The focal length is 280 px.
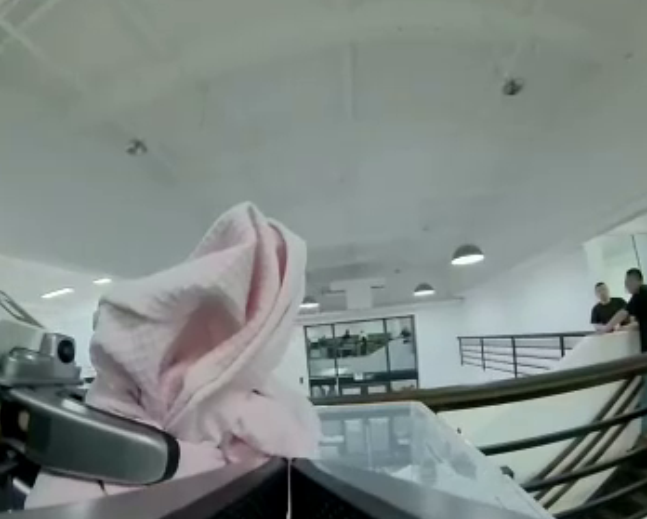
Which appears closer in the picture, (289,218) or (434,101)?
(434,101)

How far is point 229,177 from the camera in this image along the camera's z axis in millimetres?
3855

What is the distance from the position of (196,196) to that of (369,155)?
2.56 metres

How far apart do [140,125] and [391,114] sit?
8.924 feet

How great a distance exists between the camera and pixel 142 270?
3.34m

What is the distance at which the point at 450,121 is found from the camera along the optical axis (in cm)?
325.7

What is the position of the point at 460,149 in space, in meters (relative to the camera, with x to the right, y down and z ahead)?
(1.866, -1.552, 3.738)

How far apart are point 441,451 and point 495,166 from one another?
465.9 centimetres

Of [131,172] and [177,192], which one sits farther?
[177,192]

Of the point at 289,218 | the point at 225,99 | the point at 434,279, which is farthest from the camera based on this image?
the point at 434,279

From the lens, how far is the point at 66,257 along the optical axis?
88.22 inches

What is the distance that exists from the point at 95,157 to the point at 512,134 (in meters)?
4.95

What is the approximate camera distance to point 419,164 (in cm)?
405.9

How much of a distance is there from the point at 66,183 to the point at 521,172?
595.0 centimetres

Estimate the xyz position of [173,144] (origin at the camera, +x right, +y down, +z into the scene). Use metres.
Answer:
(-1.684, -1.410, 2.996)

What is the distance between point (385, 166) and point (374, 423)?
3.96 metres

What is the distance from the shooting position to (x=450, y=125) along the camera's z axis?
10.913ft

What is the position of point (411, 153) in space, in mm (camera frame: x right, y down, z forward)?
(1204, -1470, 3833)

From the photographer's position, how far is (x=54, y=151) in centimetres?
202.3

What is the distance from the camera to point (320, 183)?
170.73 inches

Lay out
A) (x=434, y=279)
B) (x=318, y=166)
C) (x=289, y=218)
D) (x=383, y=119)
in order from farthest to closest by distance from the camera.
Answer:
(x=434, y=279) > (x=289, y=218) > (x=318, y=166) > (x=383, y=119)

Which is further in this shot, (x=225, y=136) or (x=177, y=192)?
(x=177, y=192)

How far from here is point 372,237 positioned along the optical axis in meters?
6.07
